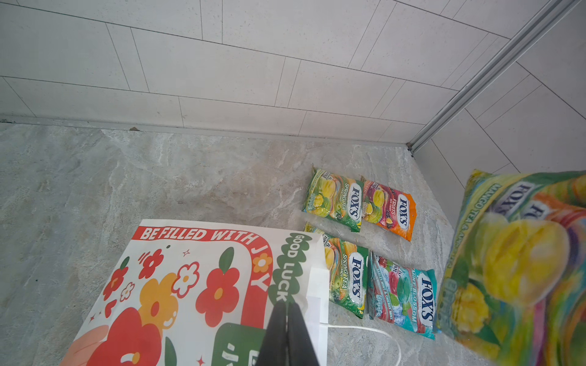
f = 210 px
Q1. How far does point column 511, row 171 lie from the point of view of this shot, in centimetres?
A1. 52.7

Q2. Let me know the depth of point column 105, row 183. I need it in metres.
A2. 0.413

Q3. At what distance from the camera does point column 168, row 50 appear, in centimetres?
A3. 40.2

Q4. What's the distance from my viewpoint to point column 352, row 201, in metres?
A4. 0.533

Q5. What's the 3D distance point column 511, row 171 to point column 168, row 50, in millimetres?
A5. 852

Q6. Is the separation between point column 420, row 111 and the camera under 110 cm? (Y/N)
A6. Y

